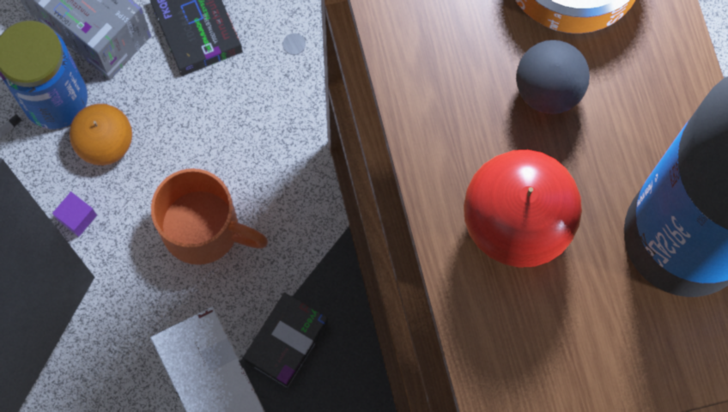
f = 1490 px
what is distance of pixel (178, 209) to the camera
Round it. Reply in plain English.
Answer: Its depth is about 1.5 m.
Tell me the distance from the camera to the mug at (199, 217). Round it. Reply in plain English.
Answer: I'd say 1.5 m.
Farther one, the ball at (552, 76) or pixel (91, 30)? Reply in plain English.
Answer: Pixel (91, 30) is deeper.
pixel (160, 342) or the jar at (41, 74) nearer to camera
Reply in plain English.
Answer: Pixel (160, 342) is in front.
